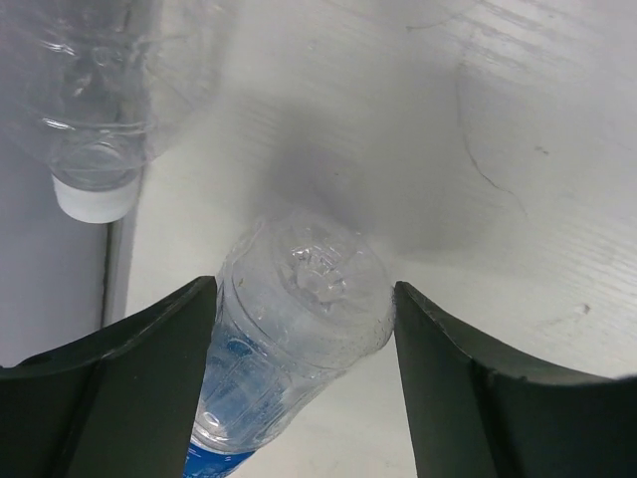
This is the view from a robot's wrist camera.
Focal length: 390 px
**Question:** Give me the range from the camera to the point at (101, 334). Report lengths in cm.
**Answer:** 9.0 centimetres

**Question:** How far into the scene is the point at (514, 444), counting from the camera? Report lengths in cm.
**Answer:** 6.0 centimetres

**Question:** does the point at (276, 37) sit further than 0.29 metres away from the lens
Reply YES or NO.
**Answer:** NO

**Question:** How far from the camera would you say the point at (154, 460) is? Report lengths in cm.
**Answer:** 9.1 centimetres

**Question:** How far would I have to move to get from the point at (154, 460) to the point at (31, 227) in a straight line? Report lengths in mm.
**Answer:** 133 millimetres

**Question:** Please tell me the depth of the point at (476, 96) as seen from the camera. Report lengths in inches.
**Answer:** 5.0 inches

